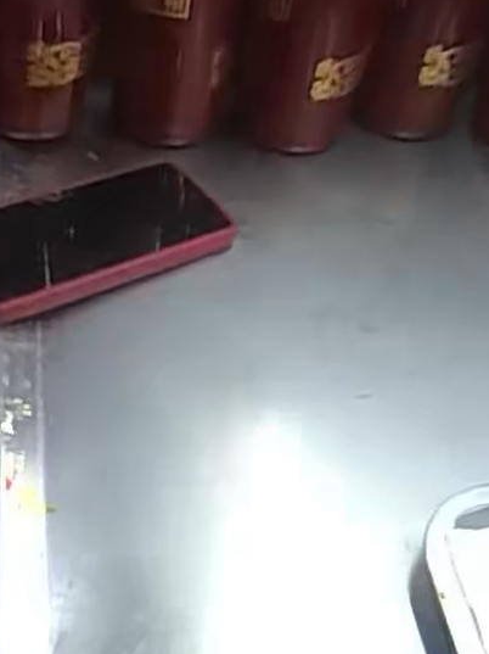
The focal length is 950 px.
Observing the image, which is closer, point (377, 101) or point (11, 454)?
point (11, 454)

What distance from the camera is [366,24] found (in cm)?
66.3

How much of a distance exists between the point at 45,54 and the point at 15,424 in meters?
0.243

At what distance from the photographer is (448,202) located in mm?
643

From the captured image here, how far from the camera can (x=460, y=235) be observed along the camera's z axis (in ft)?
2.046

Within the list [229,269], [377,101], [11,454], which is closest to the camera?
[11,454]

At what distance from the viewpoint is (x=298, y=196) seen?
64.6 cm

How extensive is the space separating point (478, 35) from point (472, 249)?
16.5cm

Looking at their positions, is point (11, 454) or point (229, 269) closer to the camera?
point (11, 454)

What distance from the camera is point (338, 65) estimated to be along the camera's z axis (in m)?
0.623

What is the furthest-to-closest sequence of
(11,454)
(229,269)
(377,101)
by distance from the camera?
(377,101)
(229,269)
(11,454)

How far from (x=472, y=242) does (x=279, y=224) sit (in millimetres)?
121

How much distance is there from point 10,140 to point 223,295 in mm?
189

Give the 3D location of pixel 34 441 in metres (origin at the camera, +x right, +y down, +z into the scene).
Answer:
(-0.103, 0.056, 0.458)

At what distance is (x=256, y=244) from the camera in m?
0.593

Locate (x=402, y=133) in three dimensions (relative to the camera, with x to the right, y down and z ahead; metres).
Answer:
(0.111, -0.136, 0.722)

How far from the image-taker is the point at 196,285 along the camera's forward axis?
0.562 meters

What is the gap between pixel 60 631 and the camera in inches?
15.01

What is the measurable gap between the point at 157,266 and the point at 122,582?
208mm

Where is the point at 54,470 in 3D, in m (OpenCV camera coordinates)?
(-0.092, 0.070, 0.451)

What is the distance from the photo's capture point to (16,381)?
0.472 m

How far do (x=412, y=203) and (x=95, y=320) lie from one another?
0.788ft
